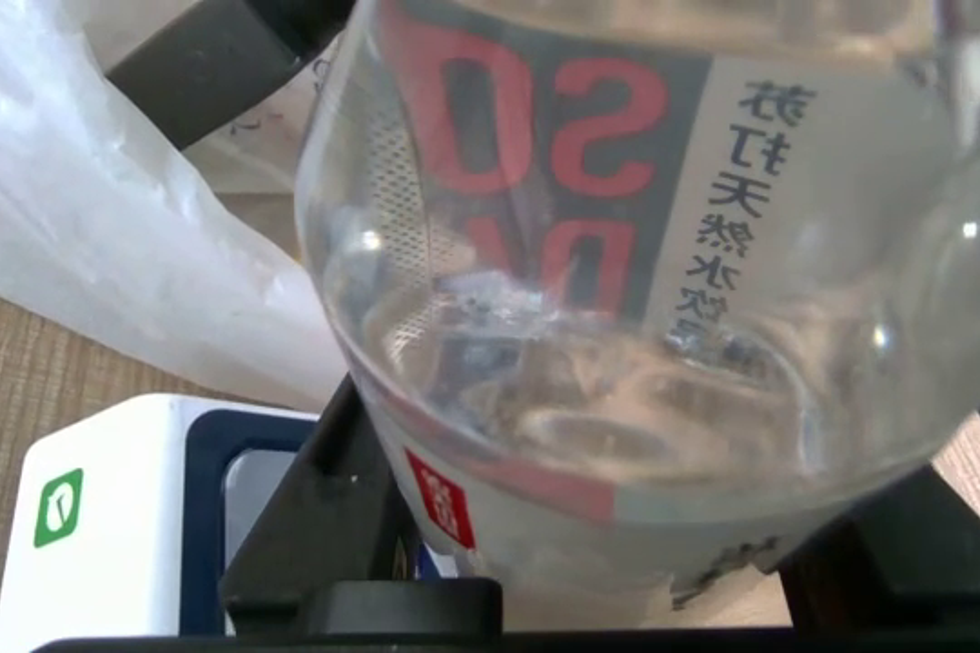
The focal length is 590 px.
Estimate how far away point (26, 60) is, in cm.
14.2
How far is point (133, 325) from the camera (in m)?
0.184
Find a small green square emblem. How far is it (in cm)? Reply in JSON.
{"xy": [57, 505], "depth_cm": 15.0}
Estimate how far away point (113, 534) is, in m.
0.139
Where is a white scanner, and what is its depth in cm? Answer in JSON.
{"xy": [127, 543], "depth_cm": 13.6}
